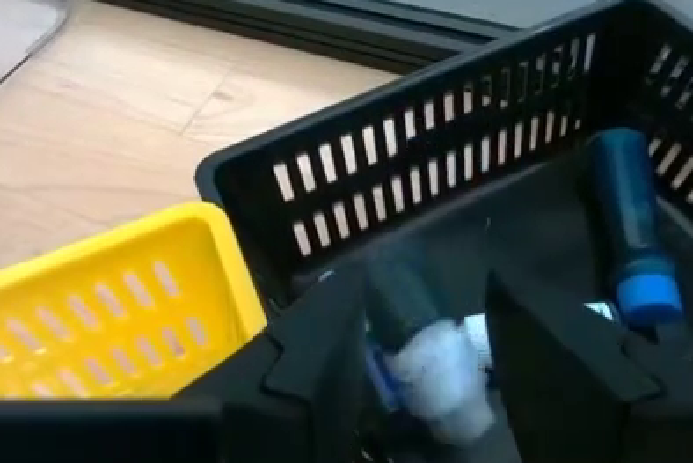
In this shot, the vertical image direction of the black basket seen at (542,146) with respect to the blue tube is up.
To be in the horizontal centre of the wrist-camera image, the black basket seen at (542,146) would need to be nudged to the left.
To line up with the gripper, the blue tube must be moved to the left in this image.
